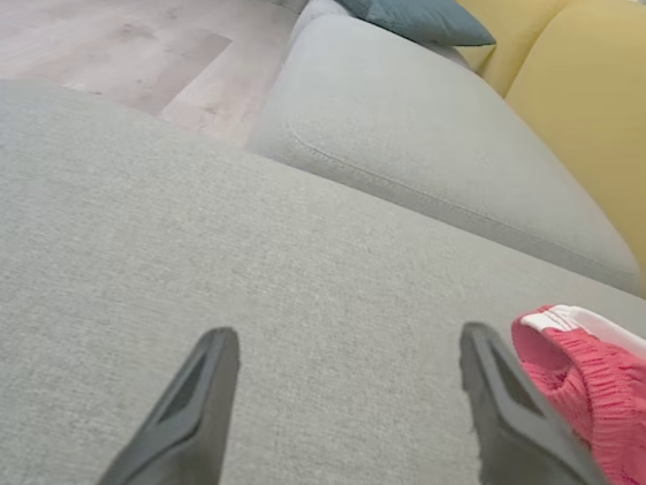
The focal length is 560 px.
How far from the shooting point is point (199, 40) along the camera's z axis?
7.306 feet

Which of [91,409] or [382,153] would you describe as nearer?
[91,409]

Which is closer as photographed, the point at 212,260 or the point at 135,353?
the point at 135,353

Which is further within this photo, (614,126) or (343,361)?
(614,126)

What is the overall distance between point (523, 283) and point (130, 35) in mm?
1854

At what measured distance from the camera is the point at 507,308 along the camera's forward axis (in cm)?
38.2

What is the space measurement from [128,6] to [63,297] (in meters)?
2.282

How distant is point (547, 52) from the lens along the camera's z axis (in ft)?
4.914

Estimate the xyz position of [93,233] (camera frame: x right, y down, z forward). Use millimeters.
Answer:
(-119, -4, 298)

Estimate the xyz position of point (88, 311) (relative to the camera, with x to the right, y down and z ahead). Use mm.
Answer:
(-103, 31, 249)

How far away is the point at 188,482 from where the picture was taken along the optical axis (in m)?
0.076

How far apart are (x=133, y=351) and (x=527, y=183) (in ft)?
2.192

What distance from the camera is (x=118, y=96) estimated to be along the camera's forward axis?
4.812 ft

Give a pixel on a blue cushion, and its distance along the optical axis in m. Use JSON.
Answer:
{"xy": [396, 2], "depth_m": 1.679}

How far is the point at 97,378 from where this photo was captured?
221 mm

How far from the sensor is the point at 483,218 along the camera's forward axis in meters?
0.696

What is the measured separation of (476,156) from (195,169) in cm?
47.9

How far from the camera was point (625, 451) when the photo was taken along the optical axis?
0.237 m
